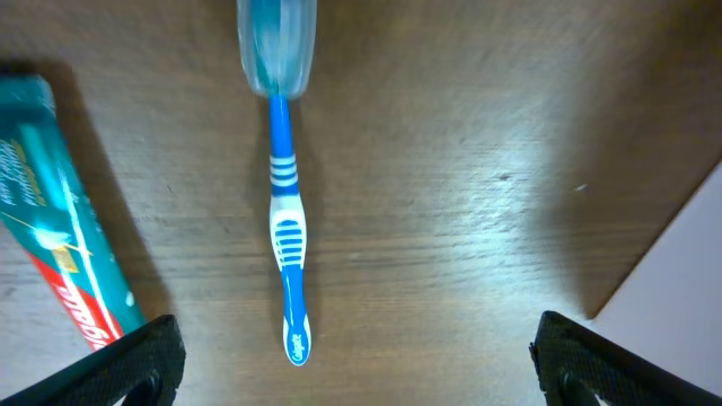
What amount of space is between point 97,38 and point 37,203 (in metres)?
0.055

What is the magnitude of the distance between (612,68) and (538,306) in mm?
128

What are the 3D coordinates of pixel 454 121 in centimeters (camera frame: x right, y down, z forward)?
(3.2, -2.9, 12.8)

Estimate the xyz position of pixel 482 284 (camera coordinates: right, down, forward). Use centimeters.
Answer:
(6.0, 4.1, 18.4)

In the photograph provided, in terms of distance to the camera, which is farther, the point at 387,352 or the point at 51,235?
the point at 387,352

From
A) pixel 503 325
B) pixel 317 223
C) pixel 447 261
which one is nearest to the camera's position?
pixel 317 223

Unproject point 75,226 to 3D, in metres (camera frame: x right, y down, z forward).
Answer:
(-0.095, 0.007, 0.120)

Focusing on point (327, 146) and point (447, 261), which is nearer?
point (327, 146)

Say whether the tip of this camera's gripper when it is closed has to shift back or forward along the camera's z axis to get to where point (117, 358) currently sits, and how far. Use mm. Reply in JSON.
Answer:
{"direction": "back", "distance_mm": 24}

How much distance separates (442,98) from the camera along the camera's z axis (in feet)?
0.401

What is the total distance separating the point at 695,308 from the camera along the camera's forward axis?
6.10 inches

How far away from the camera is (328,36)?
107 millimetres

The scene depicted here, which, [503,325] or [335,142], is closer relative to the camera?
[335,142]

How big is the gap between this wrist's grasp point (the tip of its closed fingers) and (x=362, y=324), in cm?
10.1

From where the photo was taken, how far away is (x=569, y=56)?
11.8 centimetres

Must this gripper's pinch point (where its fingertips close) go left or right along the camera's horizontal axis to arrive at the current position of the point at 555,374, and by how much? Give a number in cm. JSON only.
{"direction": "right", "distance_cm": 4.7}

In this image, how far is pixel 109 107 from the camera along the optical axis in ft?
0.369

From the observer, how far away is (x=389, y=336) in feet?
0.660

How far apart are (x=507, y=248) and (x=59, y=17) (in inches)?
7.06

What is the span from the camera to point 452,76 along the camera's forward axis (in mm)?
118

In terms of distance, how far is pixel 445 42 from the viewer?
0.365 ft

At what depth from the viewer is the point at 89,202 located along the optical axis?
125 millimetres

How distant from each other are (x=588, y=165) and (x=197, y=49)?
0.147 m

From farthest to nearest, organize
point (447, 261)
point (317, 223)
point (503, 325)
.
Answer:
point (503, 325)
point (447, 261)
point (317, 223)

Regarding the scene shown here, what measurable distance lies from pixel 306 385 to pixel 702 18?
0.808ft

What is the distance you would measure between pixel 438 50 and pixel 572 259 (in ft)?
0.422

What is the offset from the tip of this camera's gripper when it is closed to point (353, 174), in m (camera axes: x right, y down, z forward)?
(-0.002, -0.045, 0.041)
